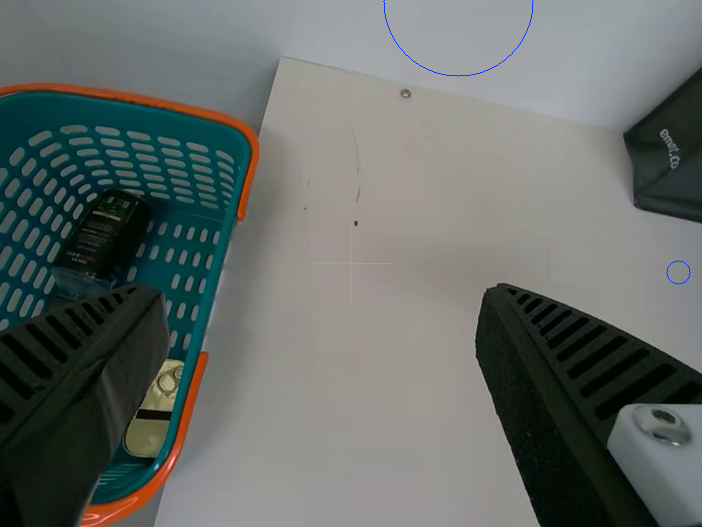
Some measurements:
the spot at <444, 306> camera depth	454mm.
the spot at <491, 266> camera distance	482mm.
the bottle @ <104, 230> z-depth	508mm.
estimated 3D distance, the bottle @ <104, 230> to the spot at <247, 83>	280mm.
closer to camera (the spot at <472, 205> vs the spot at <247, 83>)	The spot at <472, 205>.
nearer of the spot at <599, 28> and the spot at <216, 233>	The spot at <599, 28>.
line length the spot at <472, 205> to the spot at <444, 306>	135mm.
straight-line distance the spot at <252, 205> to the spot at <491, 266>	275mm.
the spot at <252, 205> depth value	468mm.
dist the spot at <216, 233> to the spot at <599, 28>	533mm.
